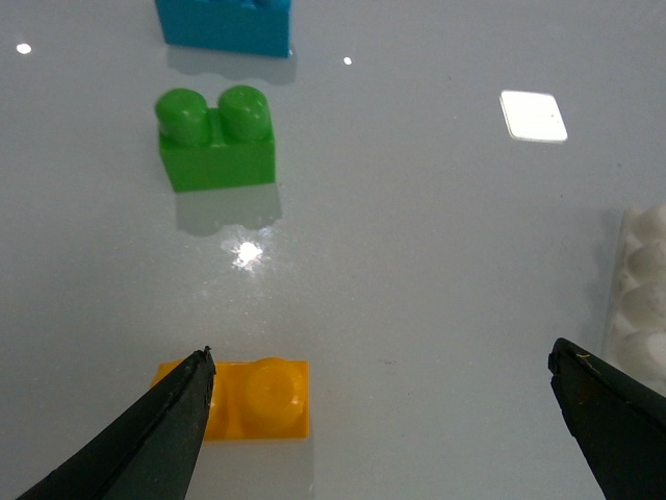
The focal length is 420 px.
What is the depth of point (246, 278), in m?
0.246
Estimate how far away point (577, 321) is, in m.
0.261
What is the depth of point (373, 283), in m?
0.255
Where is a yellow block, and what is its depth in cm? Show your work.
Position in the image: (260, 401)
Endpoints: (255, 362), (257, 438)
Apparent span = √((257 − 255)² + (438 − 362)²) = 76 px
Real span ≈ 3.0 cm
Distance = focal length × real span / apparent span = 420 × 3.0 / 76 = 16.6 cm
